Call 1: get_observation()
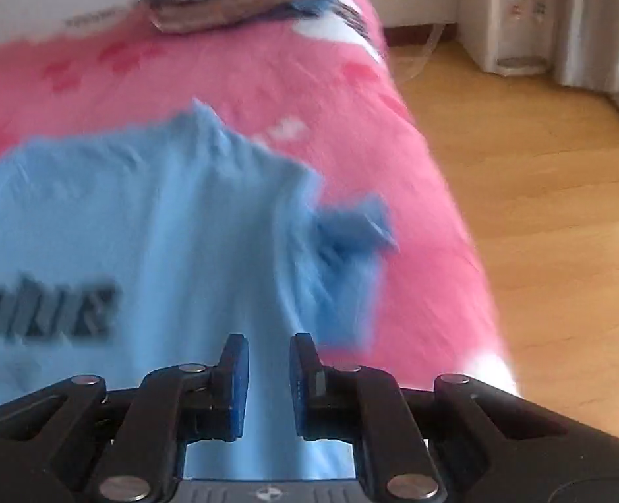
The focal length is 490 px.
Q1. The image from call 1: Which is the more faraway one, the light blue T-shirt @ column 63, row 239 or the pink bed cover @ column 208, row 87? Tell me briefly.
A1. The pink bed cover is further away.

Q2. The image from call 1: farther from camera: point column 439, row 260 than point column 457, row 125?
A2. No.

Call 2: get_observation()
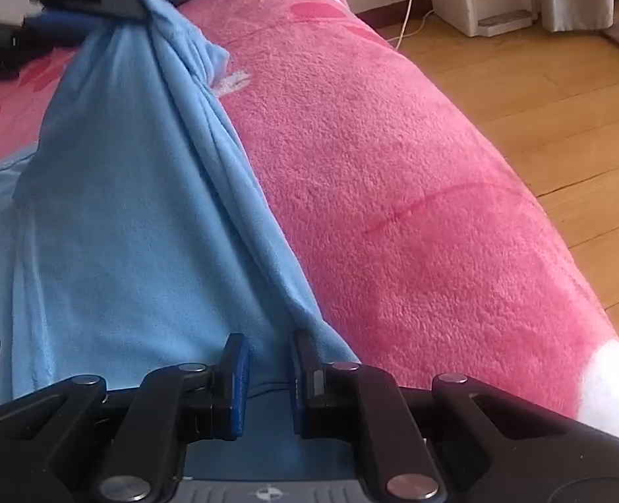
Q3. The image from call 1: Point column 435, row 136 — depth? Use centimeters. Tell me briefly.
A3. The camera is 118.7 cm from point column 435, row 136.

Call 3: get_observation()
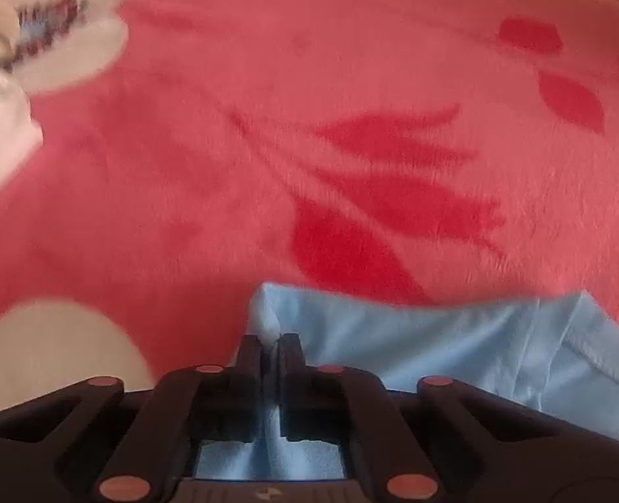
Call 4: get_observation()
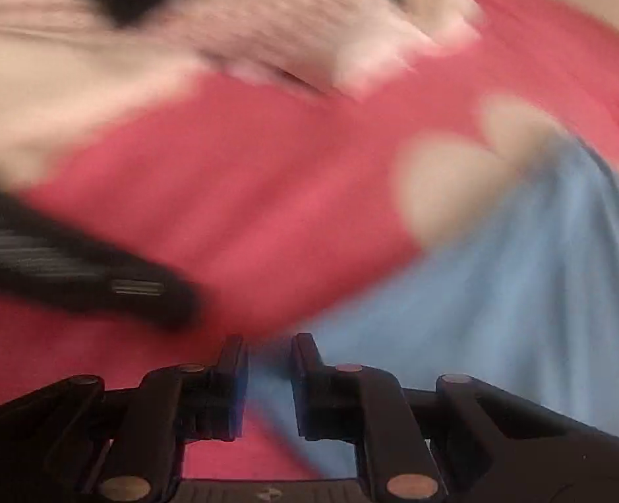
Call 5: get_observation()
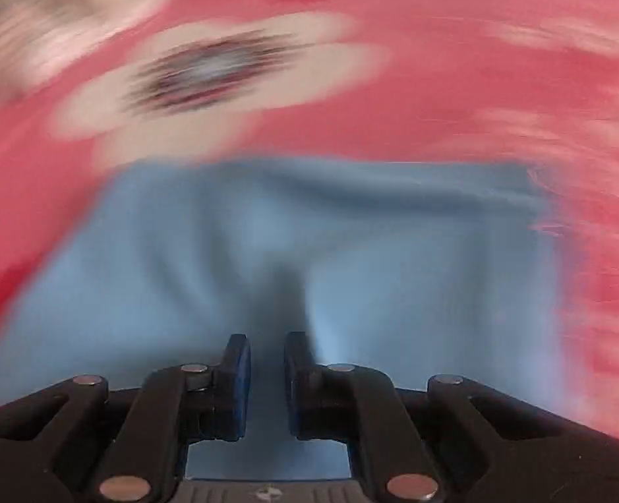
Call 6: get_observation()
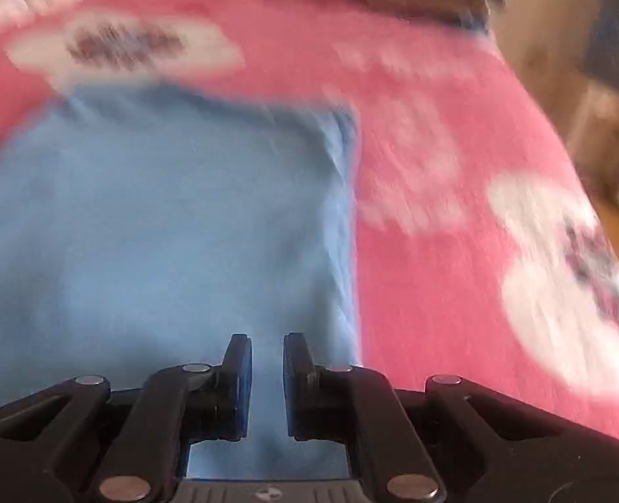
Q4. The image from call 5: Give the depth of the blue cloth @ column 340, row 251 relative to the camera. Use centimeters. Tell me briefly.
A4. It's 17.9 cm away.

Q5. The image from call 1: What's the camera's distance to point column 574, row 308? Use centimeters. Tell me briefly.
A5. 83.0 cm from the camera.

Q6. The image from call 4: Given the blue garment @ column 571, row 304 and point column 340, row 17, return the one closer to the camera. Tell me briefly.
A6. Closer: the blue garment @ column 571, row 304

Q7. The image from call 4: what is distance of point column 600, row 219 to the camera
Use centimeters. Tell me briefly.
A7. 23.2 cm.

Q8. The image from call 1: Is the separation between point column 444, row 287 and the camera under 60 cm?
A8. Yes.

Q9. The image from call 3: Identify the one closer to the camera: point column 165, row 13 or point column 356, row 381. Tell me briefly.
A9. It looks like point column 356, row 381 is nearer.

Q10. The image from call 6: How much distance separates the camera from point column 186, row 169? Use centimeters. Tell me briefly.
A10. Around 27.4 cm.

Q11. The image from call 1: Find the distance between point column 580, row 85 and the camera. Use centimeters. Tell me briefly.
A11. It's roughly 125.7 cm from the lens.

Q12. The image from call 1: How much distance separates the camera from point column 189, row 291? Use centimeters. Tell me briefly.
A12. Point column 189, row 291 sits about 30.7 cm away.

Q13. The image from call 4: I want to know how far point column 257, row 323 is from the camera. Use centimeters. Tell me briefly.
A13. Roughly 17.0 cm.

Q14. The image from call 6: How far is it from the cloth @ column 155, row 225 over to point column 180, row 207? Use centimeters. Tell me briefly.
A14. Looks like 2.0 cm.

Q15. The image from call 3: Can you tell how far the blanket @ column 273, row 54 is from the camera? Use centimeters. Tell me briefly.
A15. 27.3 cm, roughly.

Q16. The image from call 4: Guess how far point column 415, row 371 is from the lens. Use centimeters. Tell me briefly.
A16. 16.2 cm from the camera.

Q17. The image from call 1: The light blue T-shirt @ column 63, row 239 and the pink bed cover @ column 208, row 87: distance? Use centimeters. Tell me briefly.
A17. They're about 23.1 cm apart.

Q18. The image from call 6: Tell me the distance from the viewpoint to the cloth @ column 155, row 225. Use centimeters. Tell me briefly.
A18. The camera is 23.3 cm from the cloth @ column 155, row 225.

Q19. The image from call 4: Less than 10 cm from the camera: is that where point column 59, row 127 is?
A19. No.

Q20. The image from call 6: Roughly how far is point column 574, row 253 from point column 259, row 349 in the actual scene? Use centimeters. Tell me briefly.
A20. They're about 23.2 cm apart.

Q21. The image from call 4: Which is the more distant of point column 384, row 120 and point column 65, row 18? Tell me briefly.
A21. The more distant is point column 384, row 120.

